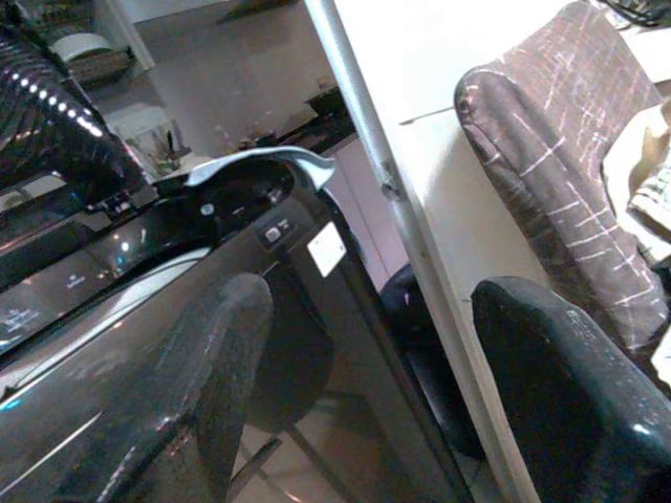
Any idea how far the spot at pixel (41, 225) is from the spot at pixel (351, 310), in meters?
0.418 meters

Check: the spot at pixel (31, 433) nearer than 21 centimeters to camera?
no

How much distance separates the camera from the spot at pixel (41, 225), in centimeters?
54.9 centimeters

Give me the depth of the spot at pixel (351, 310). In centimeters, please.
54.6 centimeters

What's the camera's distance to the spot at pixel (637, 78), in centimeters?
47.6 centimeters

